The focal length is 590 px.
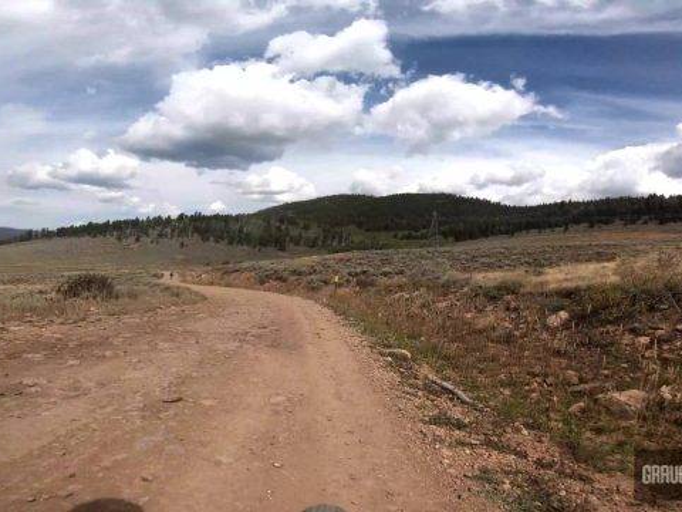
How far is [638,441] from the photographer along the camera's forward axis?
760 centimetres

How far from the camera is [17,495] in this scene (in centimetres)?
468

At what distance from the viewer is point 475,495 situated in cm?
570

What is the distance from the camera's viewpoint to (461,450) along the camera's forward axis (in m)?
7.00

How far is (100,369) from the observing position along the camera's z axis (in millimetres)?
9339

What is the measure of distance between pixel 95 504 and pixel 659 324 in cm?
1120

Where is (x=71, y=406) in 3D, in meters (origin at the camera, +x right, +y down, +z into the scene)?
(-3.32, 1.85, 7.18)

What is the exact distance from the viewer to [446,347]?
1342 centimetres

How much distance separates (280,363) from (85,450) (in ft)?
17.2

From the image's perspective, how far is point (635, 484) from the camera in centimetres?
647

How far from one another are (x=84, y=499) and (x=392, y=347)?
947 centimetres

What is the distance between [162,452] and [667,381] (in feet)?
26.0

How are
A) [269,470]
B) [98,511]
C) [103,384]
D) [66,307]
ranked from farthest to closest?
[66,307]
[103,384]
[269,470]
[98,511]

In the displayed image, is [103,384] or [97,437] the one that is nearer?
[97,437]

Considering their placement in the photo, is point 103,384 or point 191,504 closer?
point 191,504

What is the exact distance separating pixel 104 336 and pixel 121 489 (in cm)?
841

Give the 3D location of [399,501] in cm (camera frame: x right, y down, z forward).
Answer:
(53, 222, 533)

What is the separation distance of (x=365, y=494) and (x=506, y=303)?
12366 mm

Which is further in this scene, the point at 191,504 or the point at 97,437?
the point at 97,437

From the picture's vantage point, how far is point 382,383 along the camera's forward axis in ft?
32.2

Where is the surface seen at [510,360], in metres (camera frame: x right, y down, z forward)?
(3.38, 2.09, 11.80)

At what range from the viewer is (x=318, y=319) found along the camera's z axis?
732 inches

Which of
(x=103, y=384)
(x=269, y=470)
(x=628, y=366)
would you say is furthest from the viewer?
(x=628, y=366)
